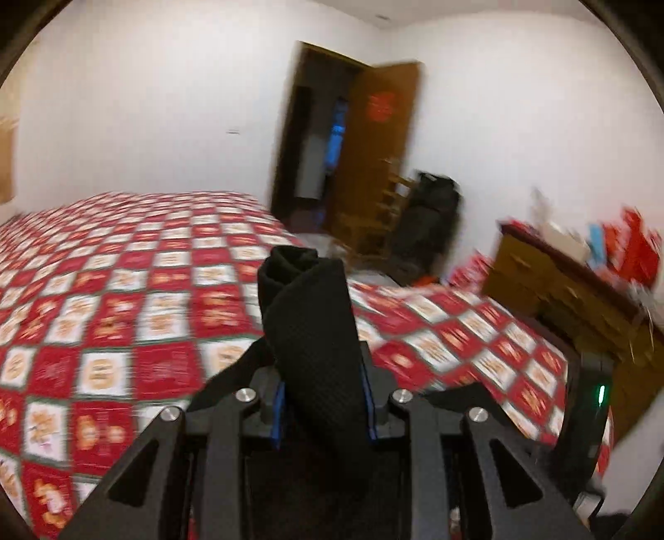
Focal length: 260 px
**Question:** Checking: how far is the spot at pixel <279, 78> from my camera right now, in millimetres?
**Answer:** Looks like 1774 millimetres.

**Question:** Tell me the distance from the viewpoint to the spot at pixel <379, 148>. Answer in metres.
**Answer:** Around 2.115 metres.

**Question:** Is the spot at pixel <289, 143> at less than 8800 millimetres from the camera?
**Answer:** Yep

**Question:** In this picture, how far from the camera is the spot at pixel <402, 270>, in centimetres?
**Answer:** That's 197.0 centimetres.

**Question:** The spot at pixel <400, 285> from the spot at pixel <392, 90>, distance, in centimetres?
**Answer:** That's roughly 184.9 centimetres.

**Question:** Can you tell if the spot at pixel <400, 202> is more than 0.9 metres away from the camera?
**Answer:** Yep

